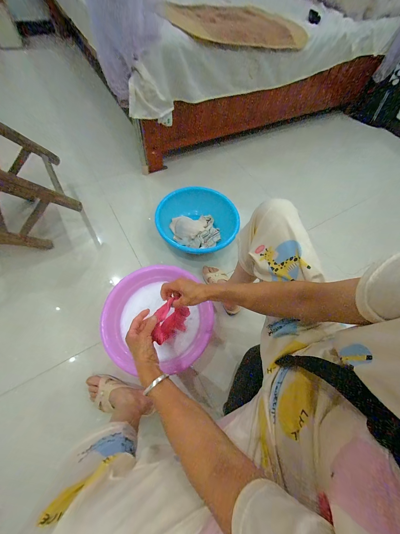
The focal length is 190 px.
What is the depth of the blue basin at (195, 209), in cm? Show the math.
Opposite edges: (154, 221), (240, 222)
Real size: about 38.8 cm
Size in the image = sqrt((240 - 154)^2 + (222 - 221)^2) = 86 px
Depth = focal length * real size / size in the image = 190 * 38.8 / 86 = 85.7 cm
